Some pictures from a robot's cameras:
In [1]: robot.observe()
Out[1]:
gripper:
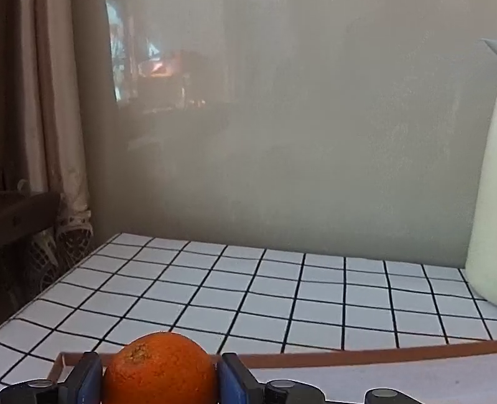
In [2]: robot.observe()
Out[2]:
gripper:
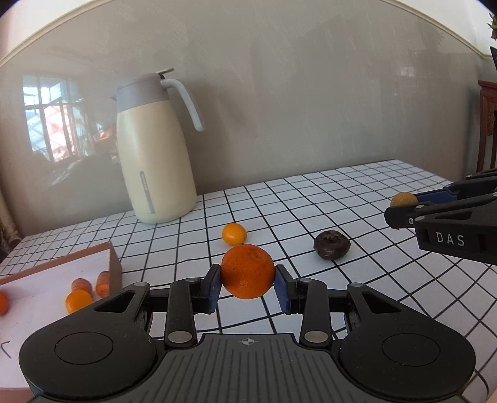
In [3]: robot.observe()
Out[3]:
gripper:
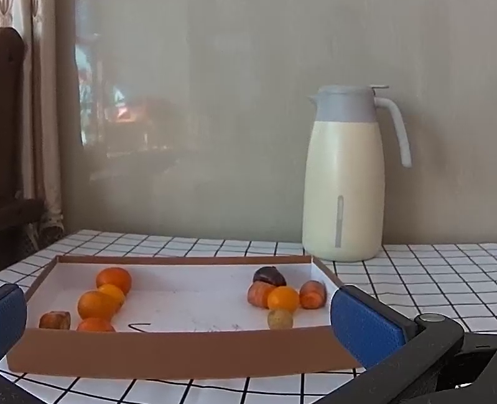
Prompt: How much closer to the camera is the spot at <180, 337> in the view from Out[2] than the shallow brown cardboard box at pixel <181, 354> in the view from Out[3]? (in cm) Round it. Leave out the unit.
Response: 32

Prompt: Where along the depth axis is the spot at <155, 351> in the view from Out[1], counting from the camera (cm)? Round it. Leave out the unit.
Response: 13

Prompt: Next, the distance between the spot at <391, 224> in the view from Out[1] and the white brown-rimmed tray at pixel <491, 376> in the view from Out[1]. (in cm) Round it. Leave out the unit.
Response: 29

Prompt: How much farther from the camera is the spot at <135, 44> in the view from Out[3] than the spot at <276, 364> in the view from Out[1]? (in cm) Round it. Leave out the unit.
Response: 59

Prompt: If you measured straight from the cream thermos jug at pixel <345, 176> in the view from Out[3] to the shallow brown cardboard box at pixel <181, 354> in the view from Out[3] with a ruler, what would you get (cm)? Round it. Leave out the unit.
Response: 42

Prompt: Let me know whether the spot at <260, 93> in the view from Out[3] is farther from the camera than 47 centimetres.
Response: yes

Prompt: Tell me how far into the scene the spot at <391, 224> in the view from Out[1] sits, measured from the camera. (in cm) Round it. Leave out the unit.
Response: 56

